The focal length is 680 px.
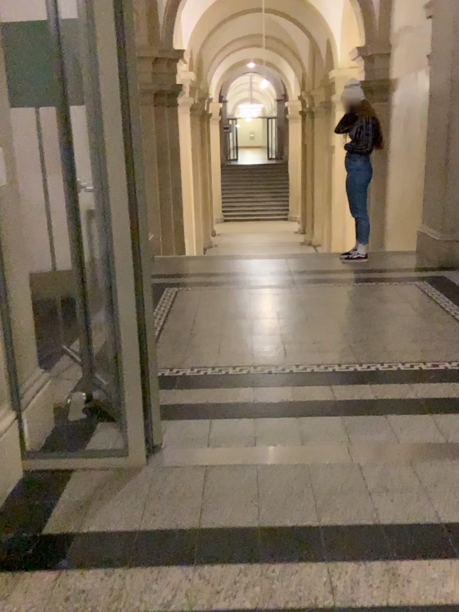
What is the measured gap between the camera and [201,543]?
2149 millimetres

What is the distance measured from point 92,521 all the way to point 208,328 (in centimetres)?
234

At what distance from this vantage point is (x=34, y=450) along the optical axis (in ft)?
9.20

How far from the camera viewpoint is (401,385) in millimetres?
3459

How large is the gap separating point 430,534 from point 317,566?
412mm

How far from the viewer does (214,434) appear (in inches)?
116

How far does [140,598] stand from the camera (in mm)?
1904

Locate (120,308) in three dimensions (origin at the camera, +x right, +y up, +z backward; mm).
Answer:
(-413, -11, -2613)

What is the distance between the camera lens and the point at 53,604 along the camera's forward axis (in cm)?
189

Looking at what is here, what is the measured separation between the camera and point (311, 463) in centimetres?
268

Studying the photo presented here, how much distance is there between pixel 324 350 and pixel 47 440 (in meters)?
1.78

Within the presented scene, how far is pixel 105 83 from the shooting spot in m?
2.37

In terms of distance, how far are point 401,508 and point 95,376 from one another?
5.82ft

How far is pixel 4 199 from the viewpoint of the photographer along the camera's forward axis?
8.39 ft

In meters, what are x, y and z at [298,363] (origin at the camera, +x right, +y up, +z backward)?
(0.39, -0.33, -3.84)

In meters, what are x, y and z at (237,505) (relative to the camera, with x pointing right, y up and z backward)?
(0.03, -0.70, -2.38)
